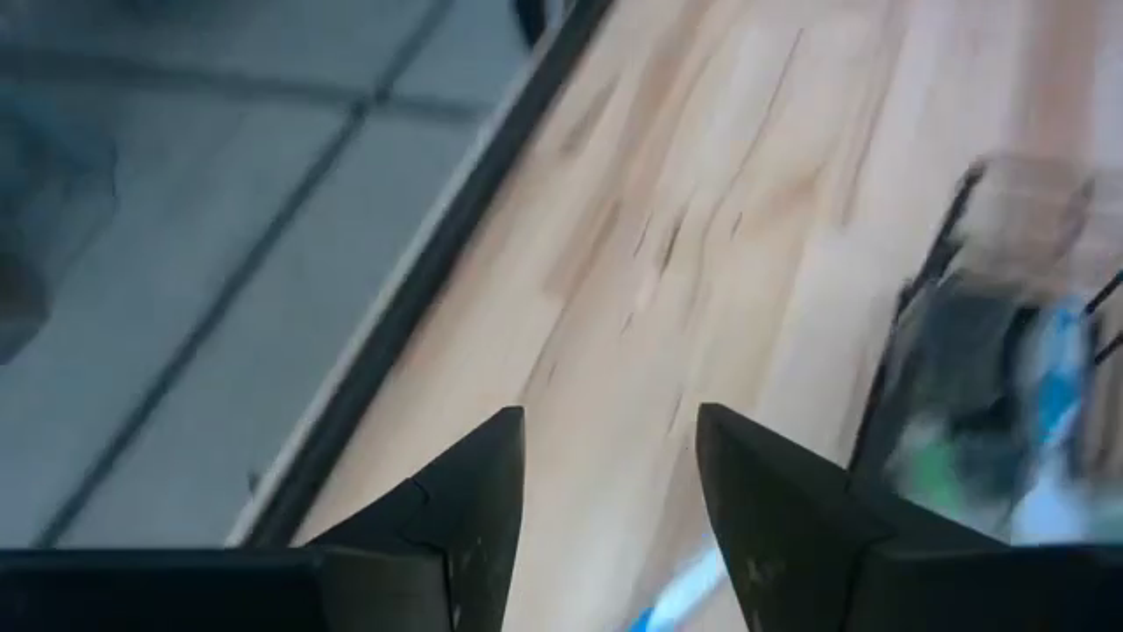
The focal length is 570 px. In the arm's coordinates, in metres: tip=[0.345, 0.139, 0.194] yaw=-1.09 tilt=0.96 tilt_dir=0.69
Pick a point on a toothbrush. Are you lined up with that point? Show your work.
Toothbrush: at (695, 581)
Where the gripper would land if it went straight down: (708, 584)
Error right in the picture ≈ -0.007 m
Error up in the picture ≈ 0.002 m
Picture right, in the arm's axes = (cos(yaw), sin(yaw)) = (cos(-1.09), sin(-1.09)) = (0.462, -0.887)
Picture up, in the arm's axes = (-sin(yaw), cos(yaw)) = (0.887, 0.462)
Move = error right × picture right + error up × picture up = -0.007 × (0.462, -0.887) + 0.002 × (0.887, 0.462) = (-0.001, 0.007) m
New position = tip + move = (0.345, 0.139) + (-0.001, 0.007) = (0.344, 0.146) m
Length of the move = √((-0.001)² + 0.007²) = 0.007 m
Lined up (within 0.02 m)? 0.007 < 0.02, so yes
